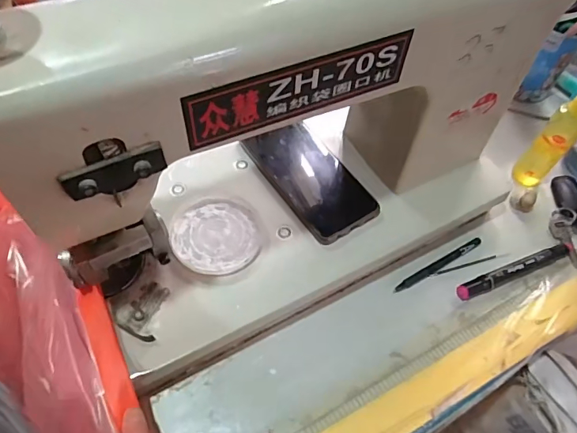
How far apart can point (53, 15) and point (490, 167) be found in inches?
18.00

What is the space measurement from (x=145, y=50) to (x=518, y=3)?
279 millimetres

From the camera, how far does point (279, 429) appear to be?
40.4 cm

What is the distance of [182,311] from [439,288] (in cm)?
27.3

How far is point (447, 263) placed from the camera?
0.499m

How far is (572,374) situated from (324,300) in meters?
0.291

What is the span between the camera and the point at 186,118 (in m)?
0.266

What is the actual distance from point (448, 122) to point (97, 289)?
0.361m

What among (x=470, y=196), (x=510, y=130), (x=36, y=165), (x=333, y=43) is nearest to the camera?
(x=36, y=165)

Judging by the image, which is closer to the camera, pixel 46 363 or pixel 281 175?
pixel 46 363

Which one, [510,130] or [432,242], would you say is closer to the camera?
[432,242]

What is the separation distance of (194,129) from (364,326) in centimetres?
28.2

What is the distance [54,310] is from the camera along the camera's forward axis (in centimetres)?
38.8

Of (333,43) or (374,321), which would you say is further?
(374,321)

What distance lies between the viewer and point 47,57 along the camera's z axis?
0.227 m

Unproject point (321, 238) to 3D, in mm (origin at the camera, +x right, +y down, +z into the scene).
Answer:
(33, 22, 450)

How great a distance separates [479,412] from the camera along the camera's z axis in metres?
0.590

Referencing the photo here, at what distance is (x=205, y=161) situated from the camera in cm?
50.7

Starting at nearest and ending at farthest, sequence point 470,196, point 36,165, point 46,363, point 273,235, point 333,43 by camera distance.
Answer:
point 36,165
point 333,43
point 46,363
point 273,235
point 470,196

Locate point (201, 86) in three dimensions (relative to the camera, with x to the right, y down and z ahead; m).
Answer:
(-0.049, -0.074, 0.253)

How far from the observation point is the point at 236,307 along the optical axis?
0.409 metres

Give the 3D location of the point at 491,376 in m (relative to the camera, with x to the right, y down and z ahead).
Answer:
(0.197, 0.156, 0.436)

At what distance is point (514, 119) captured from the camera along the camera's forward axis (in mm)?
651
